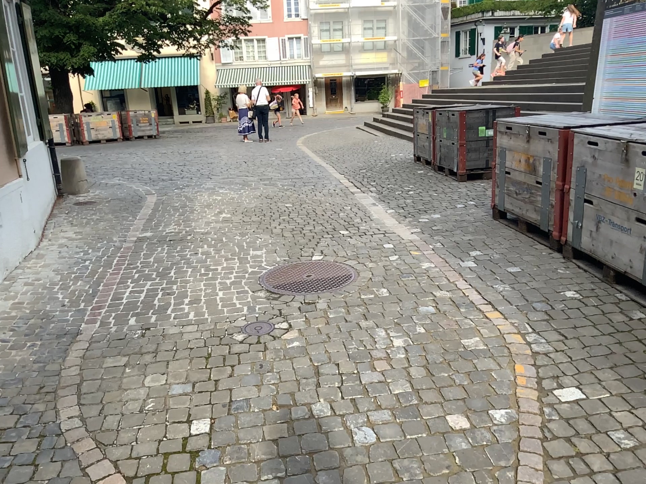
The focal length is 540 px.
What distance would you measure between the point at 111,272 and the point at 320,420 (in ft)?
8.19

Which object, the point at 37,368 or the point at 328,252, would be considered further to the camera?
the point at 328,252

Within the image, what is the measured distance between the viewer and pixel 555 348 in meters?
2.75

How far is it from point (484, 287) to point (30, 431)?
2695 mm

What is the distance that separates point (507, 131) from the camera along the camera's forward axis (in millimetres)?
4734

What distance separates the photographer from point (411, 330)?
3023mm

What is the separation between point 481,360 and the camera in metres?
2.68

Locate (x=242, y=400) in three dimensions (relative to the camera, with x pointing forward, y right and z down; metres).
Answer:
(2.45, -0.34, 0.72)

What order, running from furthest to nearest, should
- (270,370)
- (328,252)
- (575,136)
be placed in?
(328,252) → (575,136) → (270,370)

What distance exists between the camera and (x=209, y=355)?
2.85 meters

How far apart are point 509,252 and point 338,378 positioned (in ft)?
7.27

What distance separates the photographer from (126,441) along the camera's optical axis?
2205 mm

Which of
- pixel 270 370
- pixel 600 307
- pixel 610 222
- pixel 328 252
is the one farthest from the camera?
pixel 328 252

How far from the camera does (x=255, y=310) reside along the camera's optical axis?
3383 mm

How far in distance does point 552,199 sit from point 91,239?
157 inches

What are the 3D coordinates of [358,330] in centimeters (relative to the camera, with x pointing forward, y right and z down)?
(306, 23, 50)

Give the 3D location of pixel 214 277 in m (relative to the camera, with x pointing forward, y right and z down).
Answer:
(3.95, -0.76, 0.26)

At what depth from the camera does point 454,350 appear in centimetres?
279

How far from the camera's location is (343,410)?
92.2 inches

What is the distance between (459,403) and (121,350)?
1.80 m

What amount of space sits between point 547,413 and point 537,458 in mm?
303

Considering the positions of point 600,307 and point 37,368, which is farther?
point 600,307
